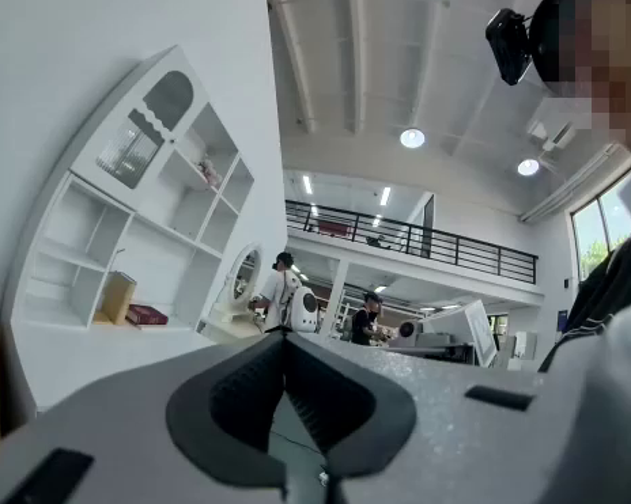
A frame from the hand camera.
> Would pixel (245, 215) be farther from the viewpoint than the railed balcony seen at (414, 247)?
no
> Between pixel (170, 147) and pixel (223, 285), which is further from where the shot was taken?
pixel (223, 285)
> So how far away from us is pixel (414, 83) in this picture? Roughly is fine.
3.7 metres
